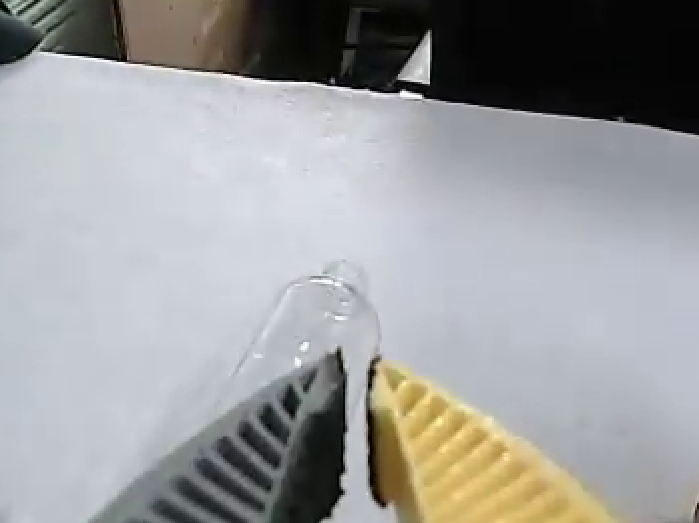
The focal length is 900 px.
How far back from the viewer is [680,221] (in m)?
0.396

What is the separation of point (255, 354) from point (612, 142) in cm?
22.7

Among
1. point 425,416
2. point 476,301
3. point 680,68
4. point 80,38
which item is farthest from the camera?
point 80,38

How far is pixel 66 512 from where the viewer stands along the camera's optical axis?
277 millimetres

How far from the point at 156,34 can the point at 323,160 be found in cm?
69.2

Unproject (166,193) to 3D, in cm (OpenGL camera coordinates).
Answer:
(-8.0, 3.0, -40.2)

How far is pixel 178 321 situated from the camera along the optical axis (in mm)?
339

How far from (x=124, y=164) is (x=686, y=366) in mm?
259

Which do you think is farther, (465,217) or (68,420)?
(465,217)

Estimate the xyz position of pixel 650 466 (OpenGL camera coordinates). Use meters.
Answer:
(0.098, -0.066, -0.292)

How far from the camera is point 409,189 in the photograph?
409 millimetres

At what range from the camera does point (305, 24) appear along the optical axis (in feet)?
5.353

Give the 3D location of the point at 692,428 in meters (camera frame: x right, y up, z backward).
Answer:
(0.117, -0.057, -0.304)

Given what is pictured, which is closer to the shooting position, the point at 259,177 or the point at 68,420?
the point at 68,420

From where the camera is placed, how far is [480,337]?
1.102 ft

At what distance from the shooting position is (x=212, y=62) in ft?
4.036

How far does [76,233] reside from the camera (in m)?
0.378

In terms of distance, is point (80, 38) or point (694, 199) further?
point (80, 38)

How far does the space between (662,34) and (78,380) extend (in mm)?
440

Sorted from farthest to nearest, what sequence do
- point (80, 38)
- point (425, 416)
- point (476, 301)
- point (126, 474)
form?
1. point (80, 38)
2. point (476, 301)
3. point (126, 474)
4. point (425, 416)

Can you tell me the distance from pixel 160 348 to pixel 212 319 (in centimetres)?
2.2

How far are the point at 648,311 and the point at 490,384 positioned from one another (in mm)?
79

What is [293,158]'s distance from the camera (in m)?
0.427
